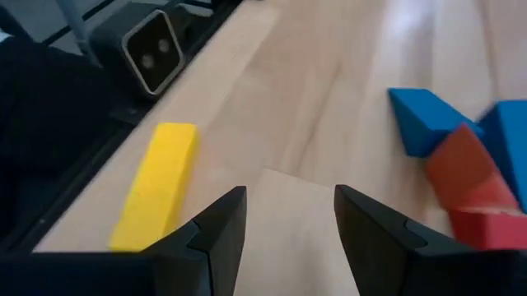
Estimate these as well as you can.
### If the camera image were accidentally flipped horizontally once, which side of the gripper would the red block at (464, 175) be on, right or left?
left

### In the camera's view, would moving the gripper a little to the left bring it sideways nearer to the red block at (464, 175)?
no

